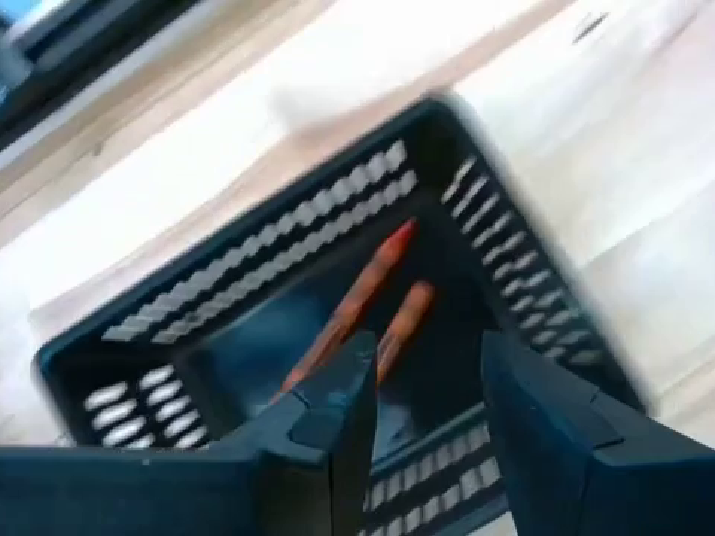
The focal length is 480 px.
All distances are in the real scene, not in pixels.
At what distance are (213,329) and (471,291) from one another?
0.105m

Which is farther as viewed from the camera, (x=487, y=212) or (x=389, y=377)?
(x=389, y=377)

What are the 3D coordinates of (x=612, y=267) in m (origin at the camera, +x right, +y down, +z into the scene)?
(0.099, 0.000, 0.179)

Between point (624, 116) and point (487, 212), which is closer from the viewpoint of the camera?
point (487, 212)

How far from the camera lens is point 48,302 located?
0.727ft

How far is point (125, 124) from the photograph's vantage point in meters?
0.218

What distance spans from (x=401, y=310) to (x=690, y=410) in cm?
11.5

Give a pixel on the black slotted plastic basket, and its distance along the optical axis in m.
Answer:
[510, 259], 0.157 m

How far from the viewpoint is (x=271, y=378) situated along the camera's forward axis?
7.78 inches

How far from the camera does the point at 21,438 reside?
0.725 ft

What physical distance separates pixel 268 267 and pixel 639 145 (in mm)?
150

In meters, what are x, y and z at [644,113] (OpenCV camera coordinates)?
(0.111, -0.060, 0.179)

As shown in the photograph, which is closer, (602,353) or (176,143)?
(602,353)

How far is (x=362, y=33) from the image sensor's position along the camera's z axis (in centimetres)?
20.1

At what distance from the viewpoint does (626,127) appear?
0.591ft

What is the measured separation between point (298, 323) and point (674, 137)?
16.4cm

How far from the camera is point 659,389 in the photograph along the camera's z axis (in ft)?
0.571

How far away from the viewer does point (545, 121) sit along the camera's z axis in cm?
18.6
